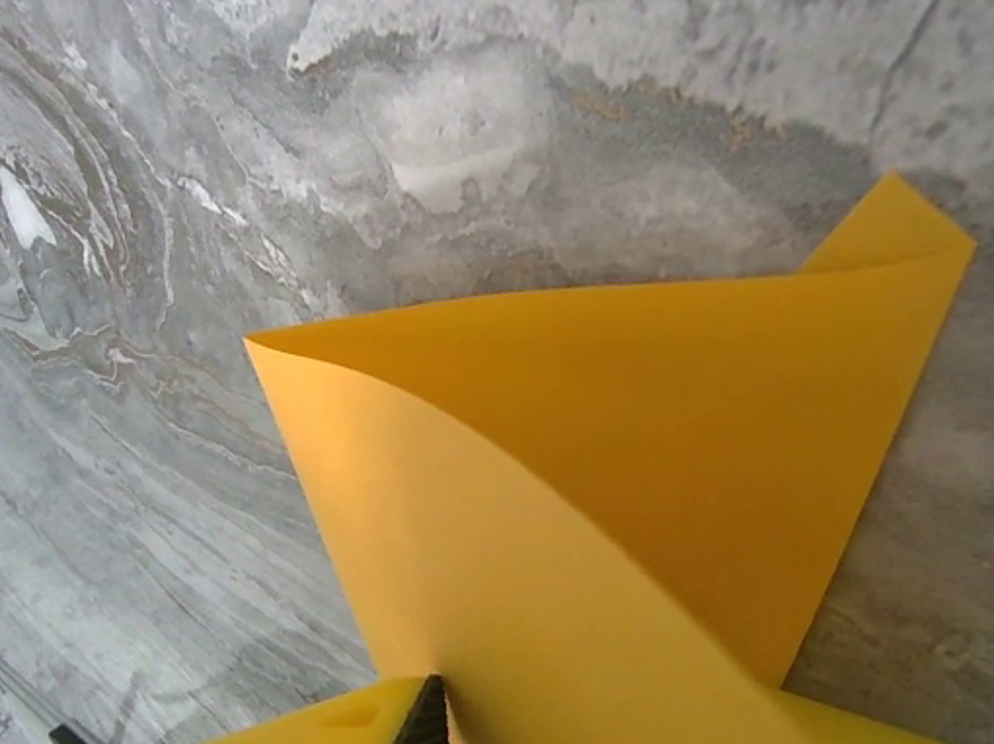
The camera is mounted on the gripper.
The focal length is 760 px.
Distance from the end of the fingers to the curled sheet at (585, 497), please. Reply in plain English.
Straight-line range from the fingertips to the curled sheet at (585, 497): 1in.
